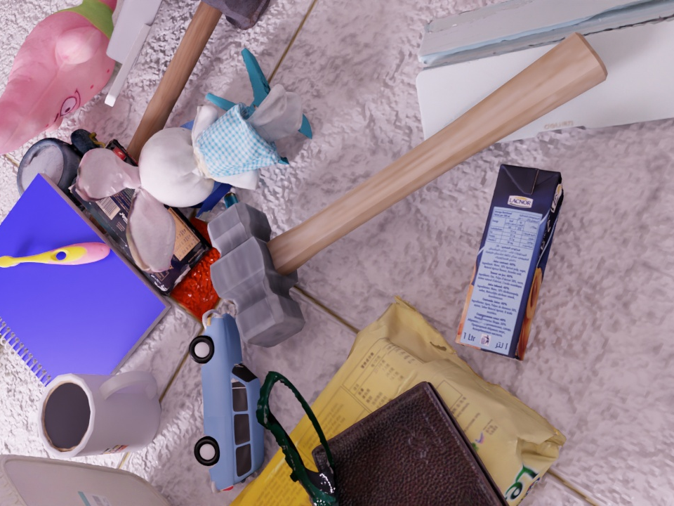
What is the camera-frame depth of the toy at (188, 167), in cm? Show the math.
Edge pixels: (130, 251), (297, 94)
Real size across the line of sight ≈ 20.9 cm
Apparent size = √((297 - 130)² + (251 - 94)²) = 229 px
Focal length ≈ 640 px
Depth = focal length · real size / apparent size = 640 · 20.9 / 229 = 58.4 cm
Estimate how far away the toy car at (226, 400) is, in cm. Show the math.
Edge pixels: (219, 312), (227, 490)
Real size across the line of sight ≈ 15.4 cm
Apparent size = √((227 - 219)² + (490 - 312)²) = 178 px
Depth = focal length · real size / apparent size = 640 · 15.4 / 178 = 55.4 cm
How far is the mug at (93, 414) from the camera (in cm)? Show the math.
Edge pixels: (40, 414), (160, 414)
Real size across the line of sight ≈ 11.4 cm
Apparent size = 160 - 40 = 120 px
Depth = focal length · real size / apparent size = 640 · 11.4 / 120 = 60.8 cm
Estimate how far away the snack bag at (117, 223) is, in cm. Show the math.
Edge pixels: (107, 144), (207, 250)
Real size across the line of sight ≈ 14.7 cm
Apparent size = √((207 - 107)² + (250 - 144)²) = 146 px
Depth = focal length · real size / apparent size = 640 · 14.7 / 146 = 64.4 cm
